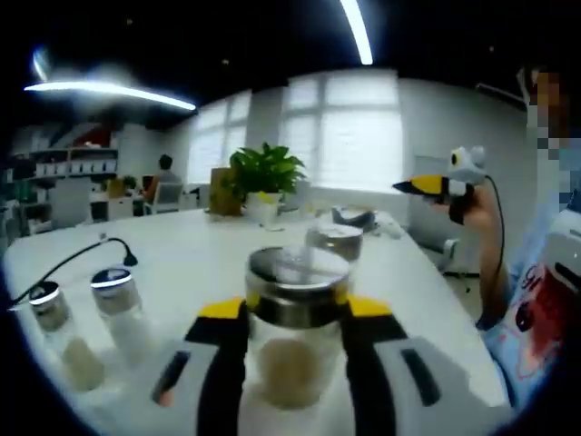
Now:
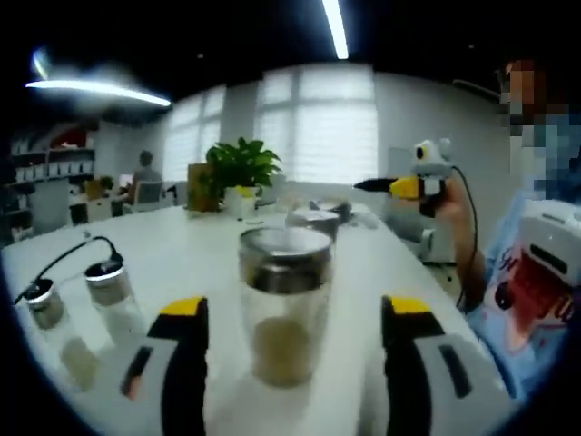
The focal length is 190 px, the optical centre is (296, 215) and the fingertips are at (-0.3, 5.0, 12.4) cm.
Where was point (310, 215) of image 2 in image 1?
[332, 231]
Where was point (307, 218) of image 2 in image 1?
[328, 234]
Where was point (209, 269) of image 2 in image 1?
[226, 277]
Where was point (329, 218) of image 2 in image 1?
[350, 236]
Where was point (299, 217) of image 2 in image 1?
[319, 233]
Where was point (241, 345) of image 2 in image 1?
[250, 361]
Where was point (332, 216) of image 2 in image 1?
[353, 233]
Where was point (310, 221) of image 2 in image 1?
[330, 237]
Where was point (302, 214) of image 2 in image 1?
[323, 229]
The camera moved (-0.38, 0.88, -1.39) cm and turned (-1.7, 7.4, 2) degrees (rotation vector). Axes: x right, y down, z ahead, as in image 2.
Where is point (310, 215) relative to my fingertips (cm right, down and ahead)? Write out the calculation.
Match in image 1: (332, 231)
Lens distortion: small
Corrected for the turn = (332, 231) rotated by (1.7, -7.4, -2) degrees = (307, 224)
Disparity in y = 224 - 215 = 9 px, too small to triangulate
Depth by eye ~ 19.2 cm
Right of the camera = (x - centre x) * depth / focal length = (310 - 296) * 19.2 / 190 = 1.4 cm
Down from the camera = (y - centre y) * depth / focal length = (215 - 215) * 19.2 / 190 = 0.0 cm
From the fingertips = (right, down, depth) - fingertips = (1.4, 0.0, 19.2) - (-0.3, 5.0, 12.4) = (1.7, -5.0, 6.8) cm
Would closing now pinch that exact spot? no
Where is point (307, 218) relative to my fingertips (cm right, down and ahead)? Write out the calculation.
Match in image 1: (328, 234)
Lens distortion: small
Corrected for the turn = (328, 234) rotated by (1.7, -7.4, -2) degrees = (304, 227)
Disparity in y = 227 - 218 = 9 px, too small to triangulate
Depth by eye ~ 18.1 cm
Right of the camera = (x - centre x) * depth / focal length = (307 - 296) * 18.1 / 190 = 1.0 cm
Down from the camera = (y - centre y) * depth / focal length = (218 - 215) * 18.1 / 190 = 0.3 cm
From the fingertips = (right, down, depth) - fingertips = (1.0, 0.3, 18.1) - (-0.3, 5.0, 12.4) = (1.3, -4.7, 5.7) cm
Would closing now pinch that exact spot? no
